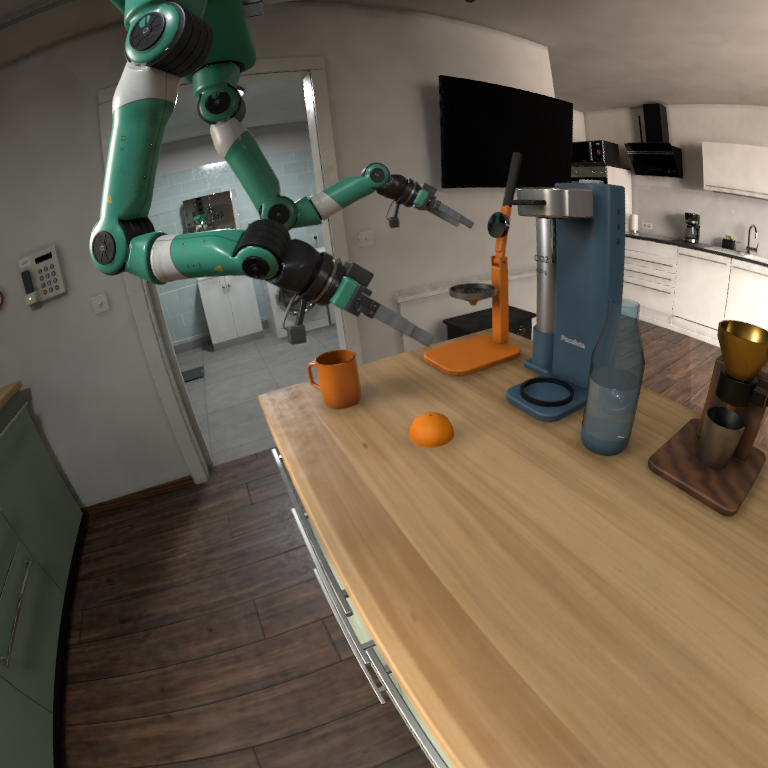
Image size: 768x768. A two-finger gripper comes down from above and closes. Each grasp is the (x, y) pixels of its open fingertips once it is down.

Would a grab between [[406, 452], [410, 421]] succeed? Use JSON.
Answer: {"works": false, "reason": "slips"}

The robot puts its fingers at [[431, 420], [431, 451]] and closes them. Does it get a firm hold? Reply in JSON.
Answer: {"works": true}

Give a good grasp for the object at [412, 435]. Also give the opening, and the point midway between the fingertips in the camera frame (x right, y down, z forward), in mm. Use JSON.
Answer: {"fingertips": [[404, 431], [457, 435]], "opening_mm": 86, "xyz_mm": [73, 78, 605]}

